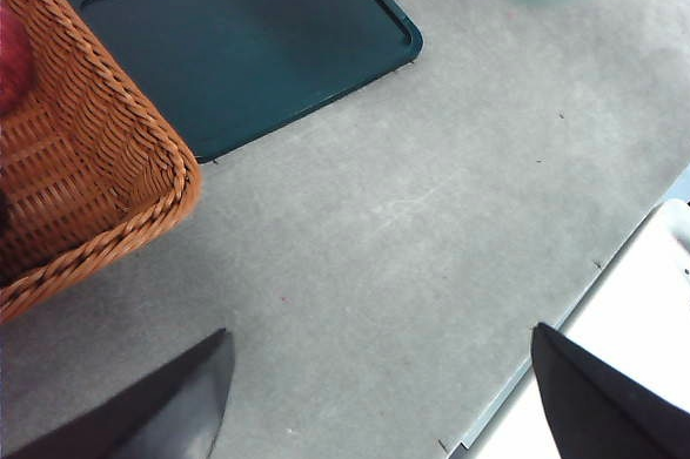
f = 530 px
Query: Project the fingertip-to-basket @ 71,166 vector onto the approach axis: how long is it?
Result: 21.5 centimeters
Query: For alignment with the basket @ 71,166, what lateral step should the arm take?
Result: 19.5 centimeters to the left
